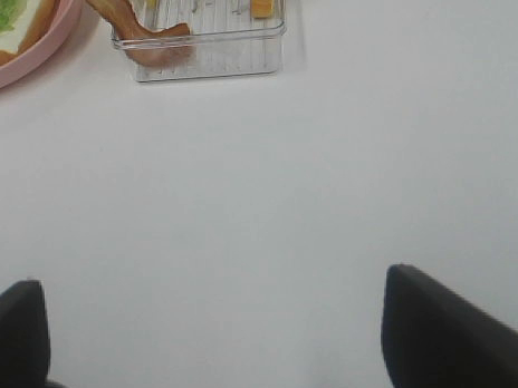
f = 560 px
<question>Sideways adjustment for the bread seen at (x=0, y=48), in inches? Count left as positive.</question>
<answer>+6.4</answer>
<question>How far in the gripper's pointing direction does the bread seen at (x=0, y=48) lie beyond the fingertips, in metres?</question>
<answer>0.377</answer>
